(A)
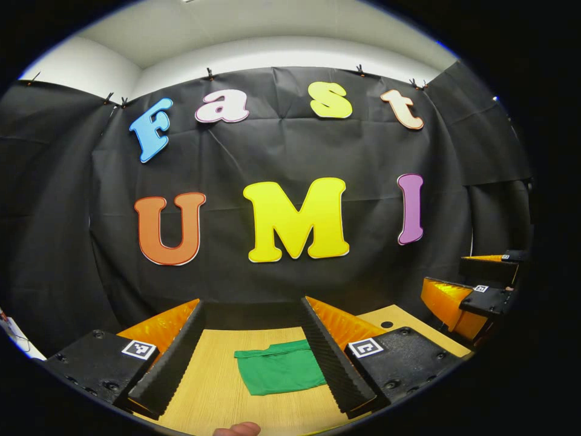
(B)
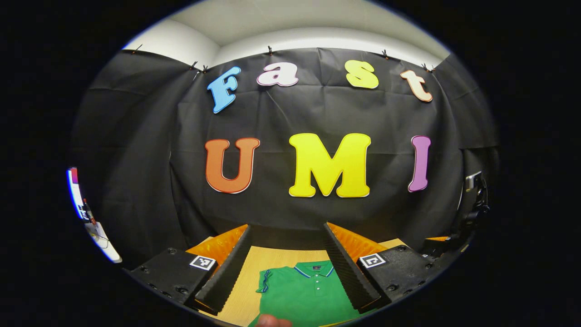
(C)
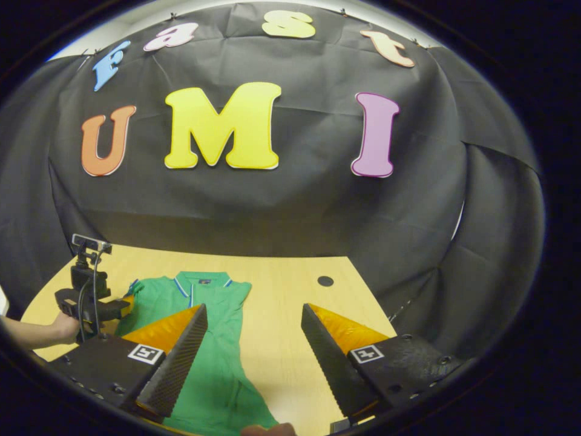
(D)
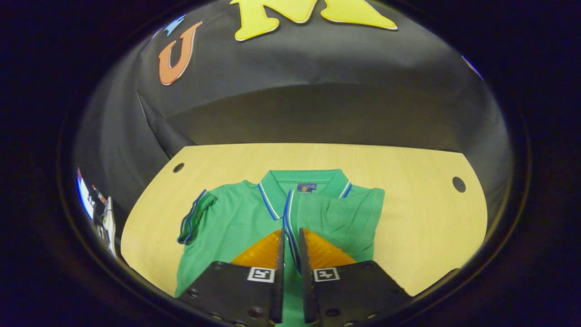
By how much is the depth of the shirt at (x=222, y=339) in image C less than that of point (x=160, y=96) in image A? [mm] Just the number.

249

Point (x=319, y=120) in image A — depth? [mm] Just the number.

645

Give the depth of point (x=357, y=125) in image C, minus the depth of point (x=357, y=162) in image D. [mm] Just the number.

195

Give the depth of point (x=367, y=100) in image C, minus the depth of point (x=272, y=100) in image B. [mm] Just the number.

-186

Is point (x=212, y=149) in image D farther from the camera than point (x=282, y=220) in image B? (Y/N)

N

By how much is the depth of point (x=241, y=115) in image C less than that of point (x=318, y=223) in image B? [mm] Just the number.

107

